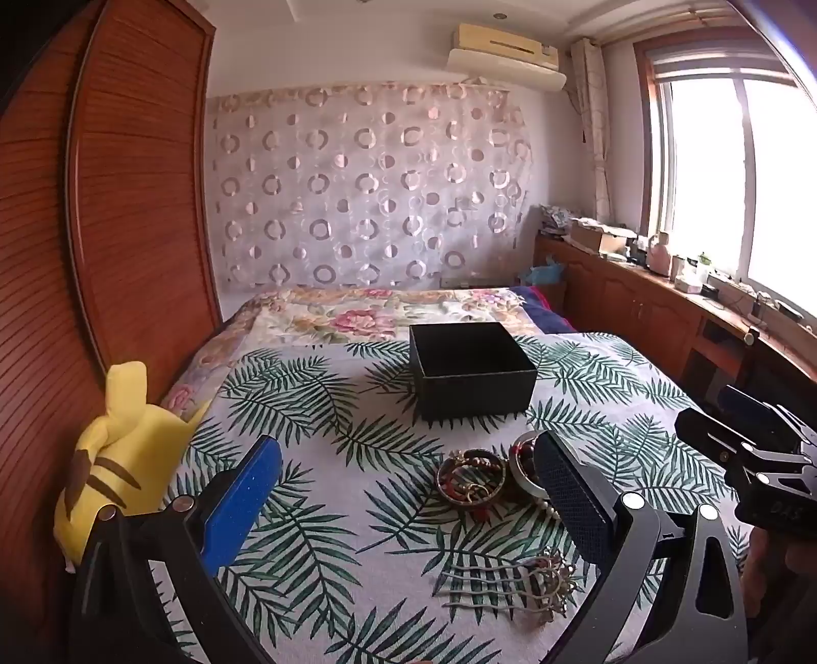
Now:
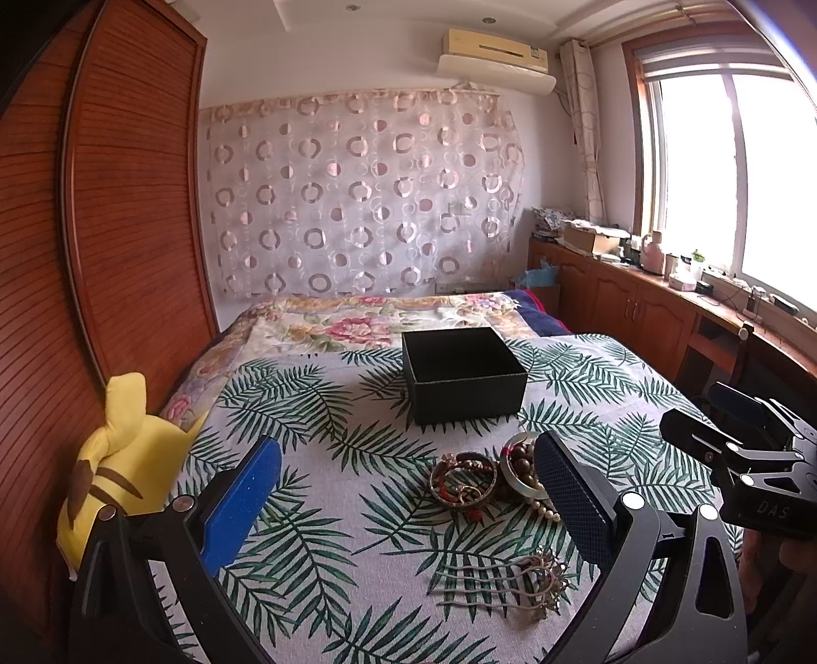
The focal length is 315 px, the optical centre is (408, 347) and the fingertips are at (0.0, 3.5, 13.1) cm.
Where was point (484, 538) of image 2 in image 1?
[491, 538]
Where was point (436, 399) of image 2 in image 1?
[444, 394]
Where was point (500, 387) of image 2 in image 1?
[509, 383]
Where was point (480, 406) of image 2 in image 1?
[488, 403]
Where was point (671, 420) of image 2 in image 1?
[686, 419]
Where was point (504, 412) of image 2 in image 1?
[512, 410]
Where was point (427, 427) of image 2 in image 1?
[434, 423]
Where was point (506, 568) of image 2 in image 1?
[513, 569]
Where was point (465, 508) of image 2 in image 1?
[473, 507]
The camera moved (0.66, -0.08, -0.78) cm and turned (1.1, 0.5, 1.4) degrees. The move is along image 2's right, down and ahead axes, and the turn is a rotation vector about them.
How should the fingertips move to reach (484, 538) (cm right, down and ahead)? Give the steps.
In image 1: (491, 538)
Lens distortion: too large to triangulate
Depth by eye ≈ 21.3 cm
Right of the camera ≈ 6.1 cm
Down from the camera ≈ 15.3 cm
From the fingertips = (right, down, depth) - fingertips = (6.1, 15.3, 21.3) - (0.0, 3.5, 13.1) = (6.1, 11.8, 8.2) cm
Between the fingers? no
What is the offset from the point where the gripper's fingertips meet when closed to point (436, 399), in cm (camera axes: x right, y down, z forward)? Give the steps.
In image 1: (444, 394)
Lens distortion: small
Without the rotation = (444, 394) rotated by (-1.1, -0.5, -1.4) degrees = (443, 399)
Shift in x = 443 - 436 = 7 px, too small to triangulate
Depth by eye ≈ 32.2 cm
Right of the camera = (x - centre x) * depth / focal length = (436 - 408) * 32.2 / 315 = 2.9 cm
Down from the camera = (y - centre y) * depth / focal length = (399 - 347) * 32.2 / 315 = 5.3 cm
From the fingertips = (right, down, depth) - fingertips = (2.9, 5.3, 32.2) - (0.0, 3.5, 13.1) = (2.9, 1.8, 19.1) cm
Between the fingers? no
